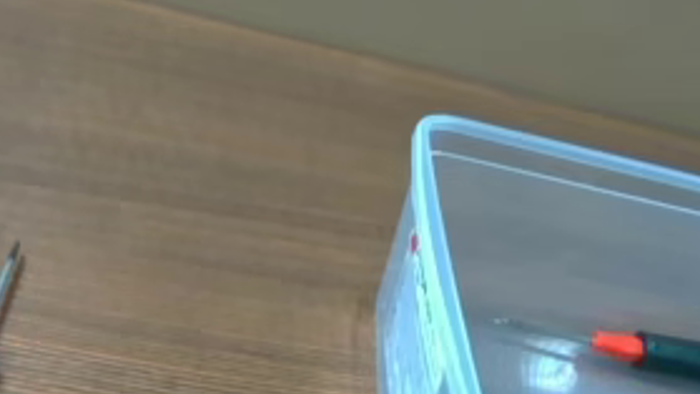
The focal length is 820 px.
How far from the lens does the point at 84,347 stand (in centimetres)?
31.6

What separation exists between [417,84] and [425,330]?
1.229 ft

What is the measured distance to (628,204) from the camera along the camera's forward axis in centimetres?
35.8

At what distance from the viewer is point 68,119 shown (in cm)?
44.0

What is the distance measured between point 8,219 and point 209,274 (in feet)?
0.30

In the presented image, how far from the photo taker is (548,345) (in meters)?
0.39

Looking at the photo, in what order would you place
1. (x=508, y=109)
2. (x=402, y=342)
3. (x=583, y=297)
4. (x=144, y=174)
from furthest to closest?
(x=508, y=109) → (x=144, y=174) → (x=583, y=297) → (x=402, y=342)

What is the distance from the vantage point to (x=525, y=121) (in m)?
0.60

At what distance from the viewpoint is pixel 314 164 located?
47.1 centimetres

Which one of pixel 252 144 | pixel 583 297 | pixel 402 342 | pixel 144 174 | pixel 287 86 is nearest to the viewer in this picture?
pixel 402 342

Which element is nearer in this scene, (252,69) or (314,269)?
(314,269)

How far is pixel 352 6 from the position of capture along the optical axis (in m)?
0.60

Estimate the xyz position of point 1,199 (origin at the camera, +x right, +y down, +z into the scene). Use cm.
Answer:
(-15.8, 0.1, 37.2)

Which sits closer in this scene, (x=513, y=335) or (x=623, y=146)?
(x=513, y=335)

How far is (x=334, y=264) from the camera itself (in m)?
0.40

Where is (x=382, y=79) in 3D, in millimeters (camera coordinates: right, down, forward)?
(24, -87, 596)

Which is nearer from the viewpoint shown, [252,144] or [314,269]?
[314,269]

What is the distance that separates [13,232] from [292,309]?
12.6cm

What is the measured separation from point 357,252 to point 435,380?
183 mm

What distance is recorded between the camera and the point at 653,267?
37.6cm

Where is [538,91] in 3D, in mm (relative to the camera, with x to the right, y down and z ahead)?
(151, -85, 648)

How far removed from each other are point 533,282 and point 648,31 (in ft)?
1.08

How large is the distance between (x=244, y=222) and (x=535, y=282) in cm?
14.5
